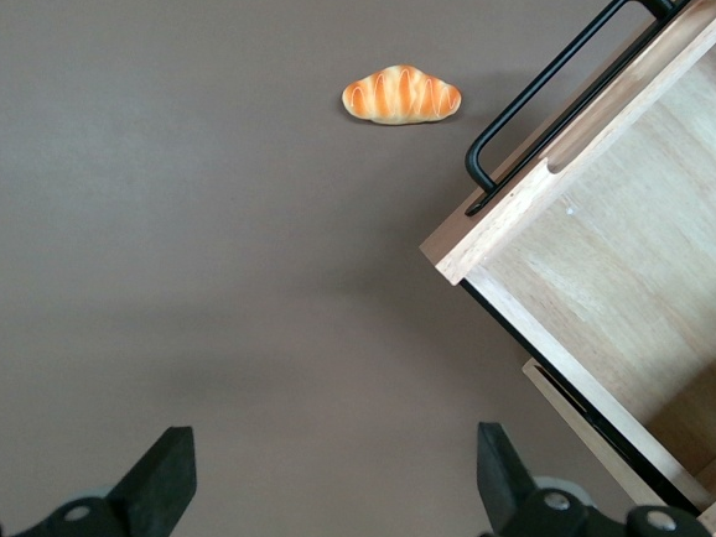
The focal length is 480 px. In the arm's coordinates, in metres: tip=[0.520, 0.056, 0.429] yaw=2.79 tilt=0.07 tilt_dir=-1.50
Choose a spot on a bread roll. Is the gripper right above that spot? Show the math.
Bread roll: pixel (399, 94)
Going straight down, the gripper lands at: (366, 262)
Gap right in the picture ≈ 0.041 m
Gap up in the picture ≈ 0.191 m
Picture right, in the arm's axes = (cos(yaw), sin(yaw)) = (cos(2.79), sin(2.79)) = (-0.939, 0.344)
Picture up, in the arm's axes = (-sin(yaw), cos(yaw)) = (-0.344, -0.939)
Move = gap right × picture right + gap up × picture up = 0.041 × (-0.939, 0.344) + 0.191 × (-0.344, -0.939) = (-0.104, -0.165) m
New position = tip + move = (0.520, 0.056) + (-0.104, -0.165) = (0.416, -0.109) m
Distance to move = √((-0.104)² + (-0.165)²) = 0.195 m
Lined up (within 0.02 m)? 0.195 ≥ 0.02, so no
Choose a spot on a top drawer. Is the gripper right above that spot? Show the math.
Top drawer: pixel (617, 251)
Going straight down, the gripper lands at: (366, 262)
Gap right in the picture ≈ 0.201 m
Gap up in the picture ≈ 0.030 m
Picture right, in the arm's axes = (cos(yaw), sin(yaw)) = (cos(2.79), sin(2.79)) = (-0.939, 0.344)
Picture up, in the arm's axes = (-sin(yaw), cos(yaw)) = (-0.344, -0.939)
Move = gap right × picture right + gap up × picture up = 0.201 × (-0.939, 0.344) + 0.030 × (-0.344, -0.939) = (-0.199, 0.041) m
New position = tip + move = (0.520, 0.056) + (-0.199, 0.041) = (0.321, 0.097) m
Distance to move = √((-0.199)² + 0.041²) = 0.203 m
Lined up (within 0.02 m)? 0.203 ≥ 0.02, so no
